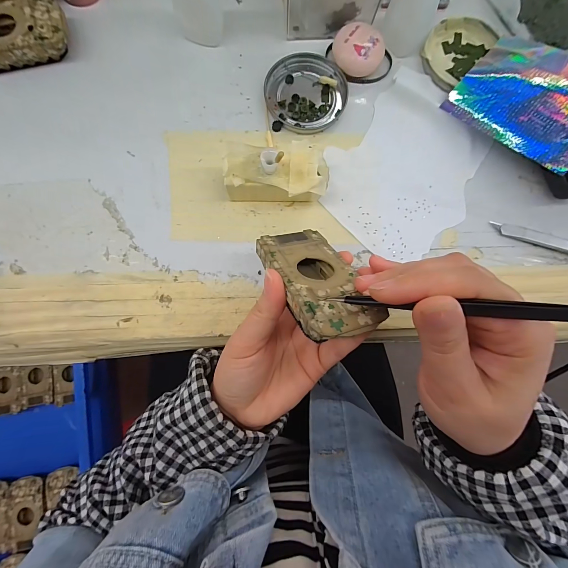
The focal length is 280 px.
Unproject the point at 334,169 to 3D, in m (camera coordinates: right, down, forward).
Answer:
(0.048, -0.109, 0.271)

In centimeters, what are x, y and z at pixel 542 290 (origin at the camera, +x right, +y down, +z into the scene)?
(23.7, 0.6, 26.0)

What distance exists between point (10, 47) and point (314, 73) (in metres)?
0.275

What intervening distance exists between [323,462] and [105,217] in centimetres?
29.4

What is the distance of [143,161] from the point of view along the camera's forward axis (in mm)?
268

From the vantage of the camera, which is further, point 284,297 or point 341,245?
point 341,245

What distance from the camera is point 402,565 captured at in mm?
170

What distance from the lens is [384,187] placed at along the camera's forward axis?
0.888 feet

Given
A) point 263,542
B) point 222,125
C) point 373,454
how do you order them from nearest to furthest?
point 263,542 → point 373,454 → point 222,125

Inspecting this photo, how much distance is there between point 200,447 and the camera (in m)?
0.202

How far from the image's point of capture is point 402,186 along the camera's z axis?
0.271 meters

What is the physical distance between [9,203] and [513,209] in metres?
0.472

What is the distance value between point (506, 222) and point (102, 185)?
384mm

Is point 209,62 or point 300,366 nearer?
point 300,366

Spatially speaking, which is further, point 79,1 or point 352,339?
point 79,1

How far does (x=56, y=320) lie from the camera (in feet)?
0.788

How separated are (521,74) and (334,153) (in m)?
0.183

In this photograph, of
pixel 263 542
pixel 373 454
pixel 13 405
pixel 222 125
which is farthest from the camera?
pixel 13 405

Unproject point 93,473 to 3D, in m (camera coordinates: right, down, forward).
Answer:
(-0.170, 0.169, 0.252)

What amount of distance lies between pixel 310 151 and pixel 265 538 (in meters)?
0.276

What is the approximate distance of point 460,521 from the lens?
0.183 m

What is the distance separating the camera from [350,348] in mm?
186

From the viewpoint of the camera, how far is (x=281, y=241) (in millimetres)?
202
